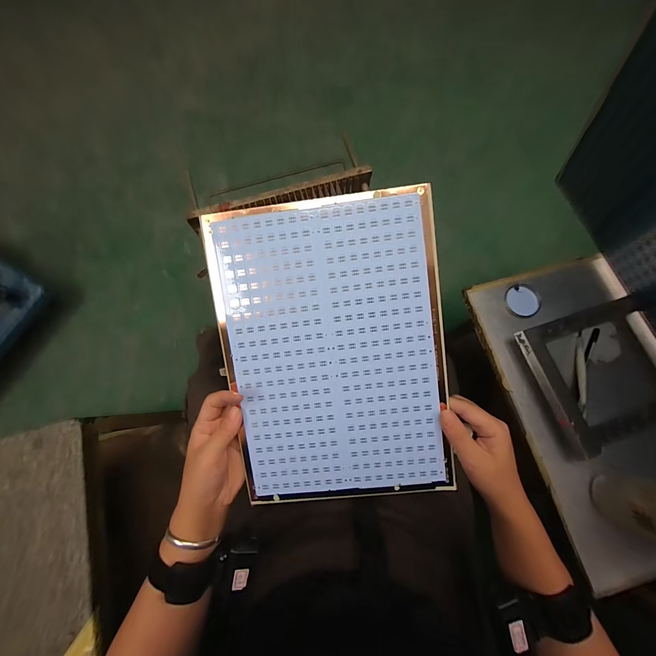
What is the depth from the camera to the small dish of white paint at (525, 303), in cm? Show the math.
Edge pixels: (504, 301), (540, 301)
True span across the view ~ 6.2 cm
Apparent span = 540 - 504 = 36 px
Focal length ~ 280 px
Distance = focal length * true span / apparent span = 280 * 6.2 / 36 = 48.2 cm
